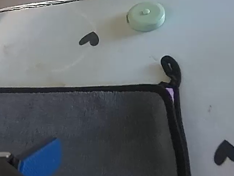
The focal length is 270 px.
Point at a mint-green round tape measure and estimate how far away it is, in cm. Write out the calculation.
Pixel: (147, 16)
Edge pixels: (127, 22), (165, 10)
Size in the image = sqrt((165 - 127)**2 + (22 - 10)**2) = 40 px
True size ~ 5.2 cm
Distance from the camera = focal length * true size / size in the image = 270 * 5.2 / 40 = 35.1 cm
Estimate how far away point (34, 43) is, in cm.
35.6
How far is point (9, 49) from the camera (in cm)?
35.4
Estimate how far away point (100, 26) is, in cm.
36.2
